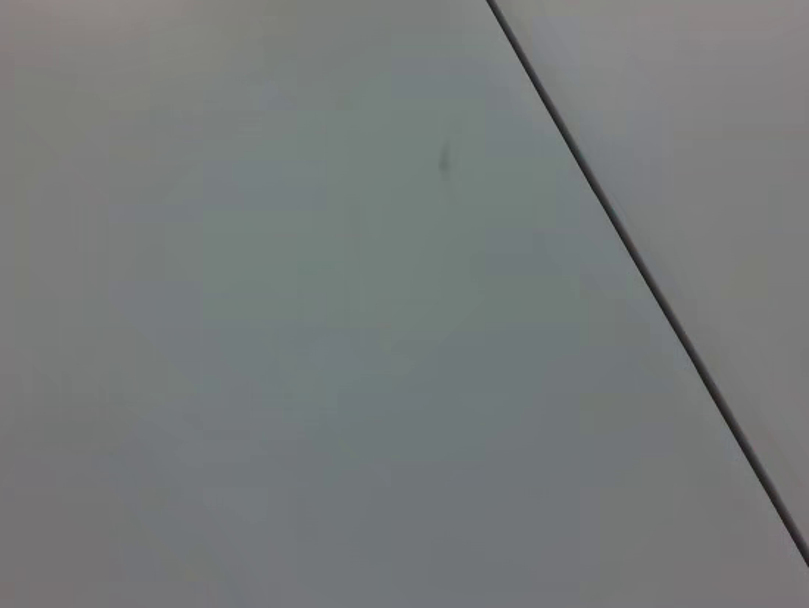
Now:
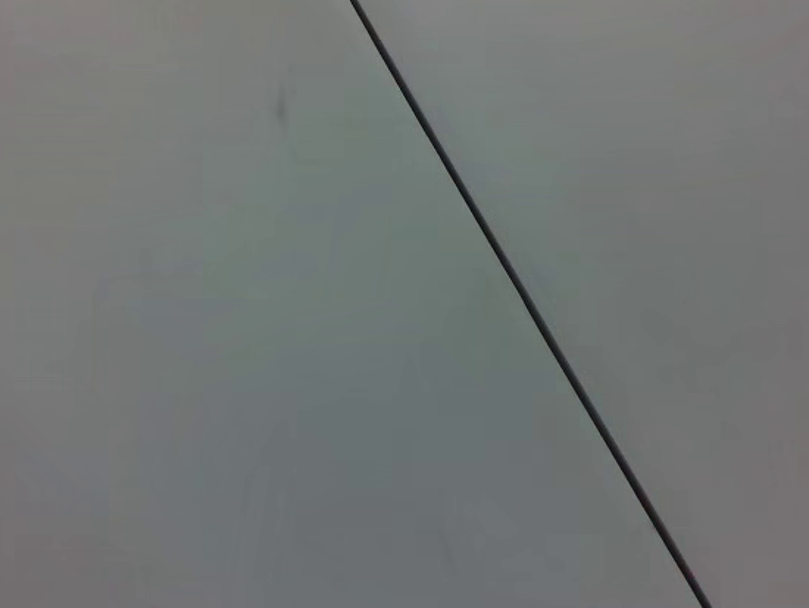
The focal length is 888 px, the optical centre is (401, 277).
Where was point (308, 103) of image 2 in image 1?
[473, 154]
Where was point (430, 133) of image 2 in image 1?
[600, 190]
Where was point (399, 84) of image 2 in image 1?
[568, 139]
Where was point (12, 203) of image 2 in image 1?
[178, 239]
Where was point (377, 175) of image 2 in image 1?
[543, 230]
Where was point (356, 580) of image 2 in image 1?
out of view
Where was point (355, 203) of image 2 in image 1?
[519, 257]
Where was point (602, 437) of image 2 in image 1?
[789, 527]
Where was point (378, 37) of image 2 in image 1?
[547, 92]
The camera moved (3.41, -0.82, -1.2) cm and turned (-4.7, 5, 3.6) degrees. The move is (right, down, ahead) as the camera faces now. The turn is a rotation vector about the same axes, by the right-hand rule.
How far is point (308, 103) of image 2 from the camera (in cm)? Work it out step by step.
Same point in image 1: (473, 154)
Lens distortion: small
Corrected for the turn = (473, 154) rotated by (4.7, -5, -3.6) degrees = (386, 77)
Shift in x = 386 - 308 = 78 px
Pixels from centre = 386 - 401 = -15 px
Depth = (focal length * move right - pixels from centre * move ahead) / shift = (888 * 3.41 - (-15) * (-1.2)) / 78 = (3028.08 - 18) / 78 = 3010.08 / 78 = 38.6 cm
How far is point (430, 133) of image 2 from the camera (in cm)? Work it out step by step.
Same point in image 1: (600, 190)
Lens distortion: small
Corrected for the turn = (600, 190) rotated by (4.7, -5, -3.6) degrees = (514, 108)
Shift in x = 514 - 430 = 84 px
Pixels from centre = 514 - 401 = 113 px
Depth = (focal length * move right - pixels from centre * move ahead) / shift = (888 * 3.41 - 113 * (-1.2)) / 84 = (3028.08 - (-135.6)) / 84 = 3163.68 / 84 = 37.7 cm
